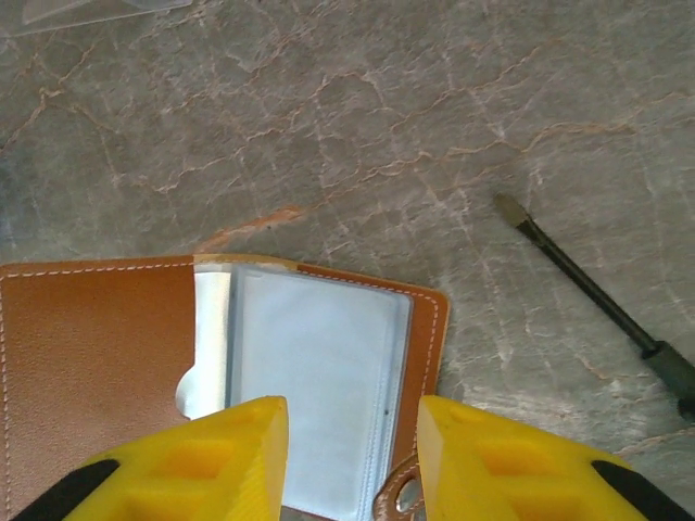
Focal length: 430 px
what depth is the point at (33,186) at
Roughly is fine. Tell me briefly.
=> 8 inches, roughly.
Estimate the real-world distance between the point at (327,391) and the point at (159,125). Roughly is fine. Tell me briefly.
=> Around 5 inches, point to point.
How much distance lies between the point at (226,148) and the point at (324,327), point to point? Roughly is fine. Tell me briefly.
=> Somewhere around 3 inches.
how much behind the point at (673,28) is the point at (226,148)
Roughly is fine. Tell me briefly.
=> My estimate is 2 inches.
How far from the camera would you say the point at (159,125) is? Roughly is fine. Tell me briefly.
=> About 7 inches from the camera.
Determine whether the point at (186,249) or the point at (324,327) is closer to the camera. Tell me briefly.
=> The point at (324,327) sits closer.
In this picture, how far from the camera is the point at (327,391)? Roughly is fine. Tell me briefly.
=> 6 inches from the camera.
